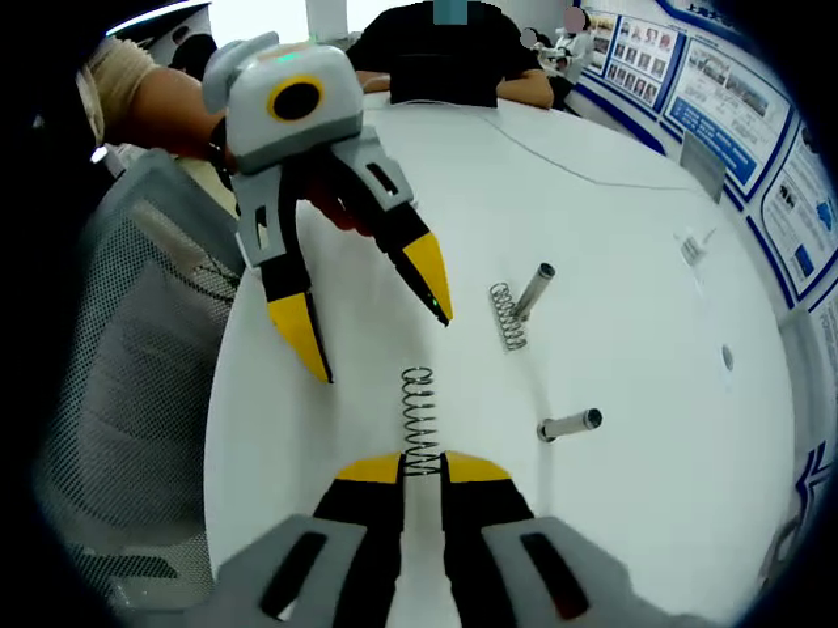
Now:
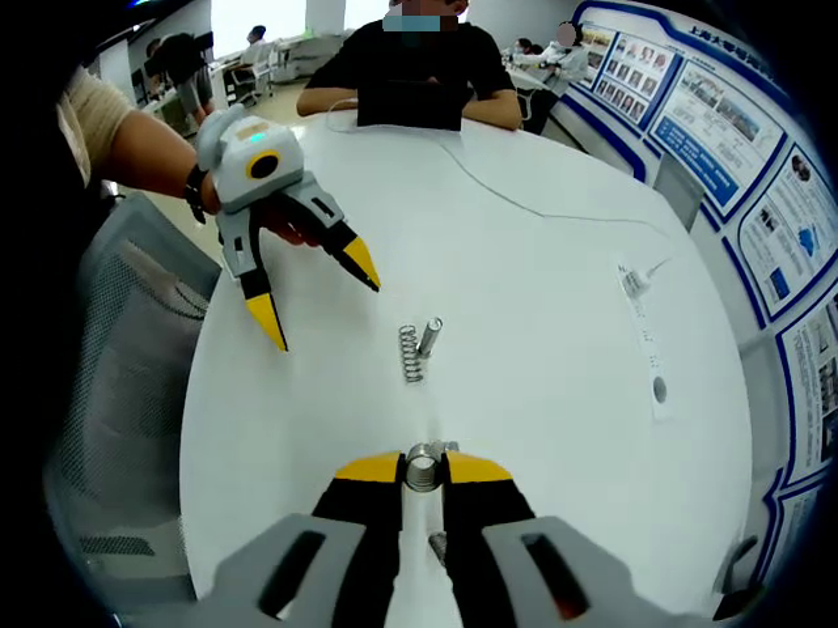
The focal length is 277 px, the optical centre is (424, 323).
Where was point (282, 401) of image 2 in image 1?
[345, 385]
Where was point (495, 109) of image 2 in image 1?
[526, 88]
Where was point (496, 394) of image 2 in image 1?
[599, 361]
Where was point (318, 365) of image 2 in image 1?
[392, 337]
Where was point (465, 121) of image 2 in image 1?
[500, 99]
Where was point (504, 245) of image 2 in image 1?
[572, 208]
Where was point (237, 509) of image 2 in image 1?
hidden
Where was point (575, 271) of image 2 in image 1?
[640, 237]
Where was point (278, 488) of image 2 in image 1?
hidden
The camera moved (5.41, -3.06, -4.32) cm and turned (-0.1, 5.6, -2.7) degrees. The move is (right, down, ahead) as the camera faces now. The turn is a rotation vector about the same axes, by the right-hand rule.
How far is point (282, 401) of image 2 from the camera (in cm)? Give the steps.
Match in image 1: (345, 385)
Lens distortion: too large to triangulate
Estimated depth: about 21.8 cm
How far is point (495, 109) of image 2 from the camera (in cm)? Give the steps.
Match in image 1: (526, 88)
Lens distortion: too large to triangulate
Estimated depth: about 51.8 cm
